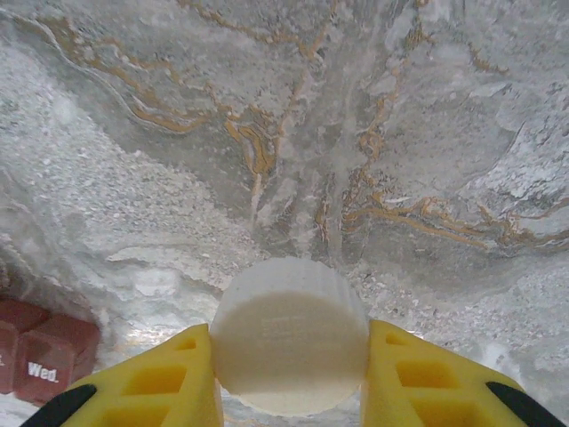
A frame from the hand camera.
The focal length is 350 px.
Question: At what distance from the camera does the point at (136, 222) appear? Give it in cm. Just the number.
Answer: 17.1

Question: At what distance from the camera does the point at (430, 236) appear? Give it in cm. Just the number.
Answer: 15.9

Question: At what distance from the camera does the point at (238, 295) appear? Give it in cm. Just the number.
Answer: 8.3

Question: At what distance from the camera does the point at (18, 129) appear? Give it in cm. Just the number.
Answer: 16.6

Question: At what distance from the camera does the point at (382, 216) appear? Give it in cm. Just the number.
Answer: 15.9

